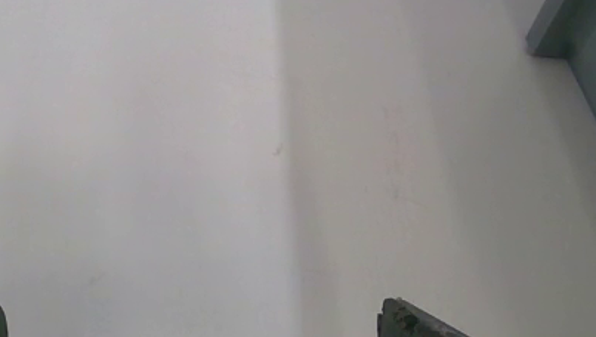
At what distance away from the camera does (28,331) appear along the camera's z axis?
0.775 feet

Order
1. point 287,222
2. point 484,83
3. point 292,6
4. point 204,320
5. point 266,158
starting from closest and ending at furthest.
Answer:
point 204,320, point 287,222, point 266,158, point 484,83, point 292,6

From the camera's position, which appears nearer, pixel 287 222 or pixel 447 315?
pixel 447 315

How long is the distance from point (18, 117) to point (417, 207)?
0.20 m

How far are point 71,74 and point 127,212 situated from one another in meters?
0.10

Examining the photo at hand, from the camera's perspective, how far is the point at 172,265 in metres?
0.27

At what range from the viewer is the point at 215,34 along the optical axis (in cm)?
38.4

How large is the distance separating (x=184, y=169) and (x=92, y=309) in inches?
3.47

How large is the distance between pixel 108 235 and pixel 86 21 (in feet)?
0.53

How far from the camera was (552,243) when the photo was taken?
1.028 ft

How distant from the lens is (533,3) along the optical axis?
454 mm

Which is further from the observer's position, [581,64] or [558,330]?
[581,64]

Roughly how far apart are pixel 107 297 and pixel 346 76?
0.631ft

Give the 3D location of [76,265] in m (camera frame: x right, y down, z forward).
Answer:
(-0.096, 0.041, 0.261)

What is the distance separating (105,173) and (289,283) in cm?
10.4

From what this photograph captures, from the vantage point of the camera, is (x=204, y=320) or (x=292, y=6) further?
(x=292, y=6)

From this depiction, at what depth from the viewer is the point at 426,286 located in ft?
0.93

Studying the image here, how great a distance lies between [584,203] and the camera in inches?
13.18

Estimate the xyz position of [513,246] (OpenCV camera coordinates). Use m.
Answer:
(0.098, 0.037, 0.309)

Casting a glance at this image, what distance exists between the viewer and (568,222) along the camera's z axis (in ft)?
1.06

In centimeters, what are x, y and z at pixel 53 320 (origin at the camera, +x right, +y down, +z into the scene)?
(-9.9, 6.1, 24.2)

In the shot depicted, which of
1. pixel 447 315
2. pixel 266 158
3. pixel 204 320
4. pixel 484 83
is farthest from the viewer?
pixel 484 83

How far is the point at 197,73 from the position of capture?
14.10 inches
